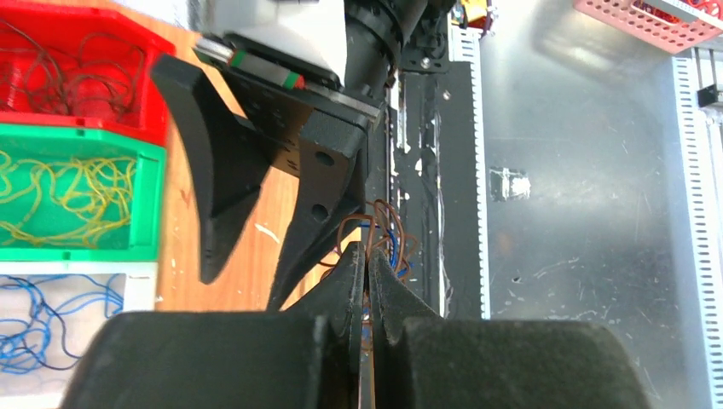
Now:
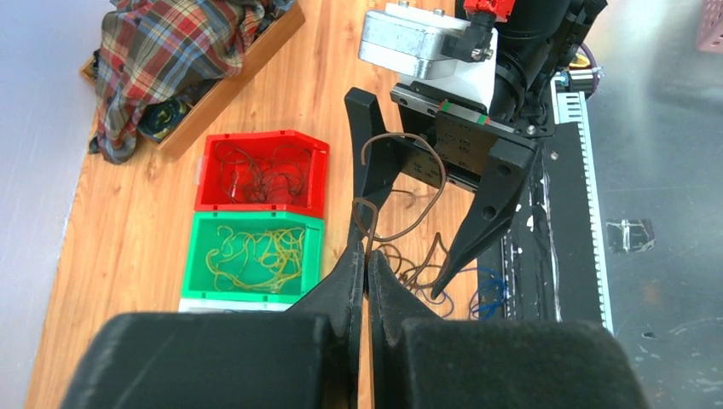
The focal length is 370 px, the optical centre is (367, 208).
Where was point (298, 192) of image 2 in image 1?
[126, 107]
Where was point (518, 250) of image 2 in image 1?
[405, 196]
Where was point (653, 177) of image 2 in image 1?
[531, 128]
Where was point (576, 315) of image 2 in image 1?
[458, 264]
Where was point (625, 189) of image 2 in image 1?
[508, 137]
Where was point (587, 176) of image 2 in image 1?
[475, 121]
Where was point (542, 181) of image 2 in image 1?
[433, 121]
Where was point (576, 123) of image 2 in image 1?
[469, 64]
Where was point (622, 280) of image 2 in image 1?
[500, 228]
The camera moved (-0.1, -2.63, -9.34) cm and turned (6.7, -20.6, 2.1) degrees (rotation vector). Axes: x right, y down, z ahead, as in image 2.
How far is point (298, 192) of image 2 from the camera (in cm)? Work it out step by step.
Same point in image 1: (126, 107)
Lens distortion: small
With the camera's turn undone = (126, 107) rotated by (-6.7, 20.6, -2.1) degrees = (286, 169)
Disparity in y = 169 - 192 = -23 px
Pixels from centre = 169 - 208 = -39 px
Depth = (focal length × move down - pixels from centre × move ahead) / disparity = (370 × (-2.63) - (-39) × (-9.34)) / (-23) = (-973.1 - 364.26) / (-23) = -1337.36 / (-23) = 58.1 cm
